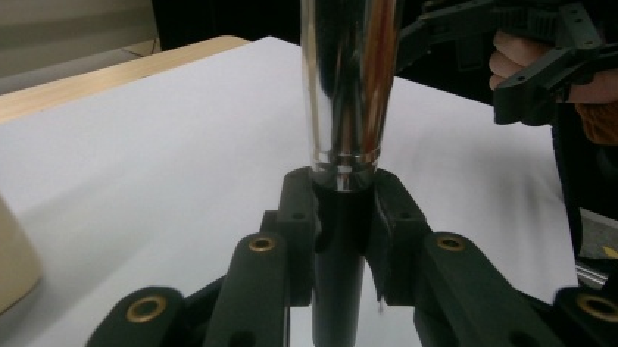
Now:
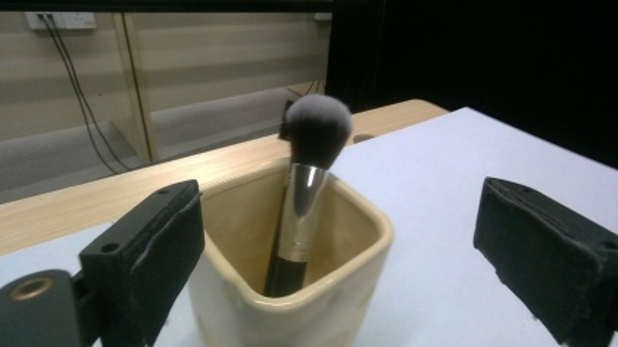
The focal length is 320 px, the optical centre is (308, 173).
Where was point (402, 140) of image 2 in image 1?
[188, 71]
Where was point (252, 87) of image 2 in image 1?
[73, 53]
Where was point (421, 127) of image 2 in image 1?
[215, 57]
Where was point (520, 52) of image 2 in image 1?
out of view
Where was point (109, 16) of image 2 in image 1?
out of view
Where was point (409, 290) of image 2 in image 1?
[148, 208]
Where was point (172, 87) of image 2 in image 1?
out of view
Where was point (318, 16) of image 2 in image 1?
out of view
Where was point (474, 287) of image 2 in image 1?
[222, 190]
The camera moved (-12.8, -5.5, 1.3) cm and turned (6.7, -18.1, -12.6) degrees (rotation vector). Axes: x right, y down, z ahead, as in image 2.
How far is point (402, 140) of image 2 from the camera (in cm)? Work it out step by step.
In image 1: (188, 71)
Lens distortion: small
With the camera's turn undone = (188, 71) rotated by (-6.7, 18.1, 12.6) degrees = (314, 104)
Parallax in x = 314 - 402 = -88 px
Pixels from centre = 314 - 308 = 6 px
Depth = (focal length * move right - pixels from centre * move ahead) / parallax = (320 * (-12.8) - 6 * 1.3) / (-88) = (-4096 - 7.8) / (-88) = -4103.8 / (-88) = 46.6 cm
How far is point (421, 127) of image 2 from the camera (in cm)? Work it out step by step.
In image 1: (215, 57)
Lens distortion: small
With the camera's turn undone = (215, 57) rotated by (-6.7, 18.1, 12.6) degrees = (341, 95)
Parallax in x = 341 - 421 = -80 px
Pixels from centre = 341 - 308 = 33 px
Depth = (focal length * move right - pixels from centre * move ahead) / parallax = (320 * (-12.8) - 33 * 1.3) / (-80) = (-4096 - 42.9) / (-80) = -4138.9 / (-80) = 51.7 cm
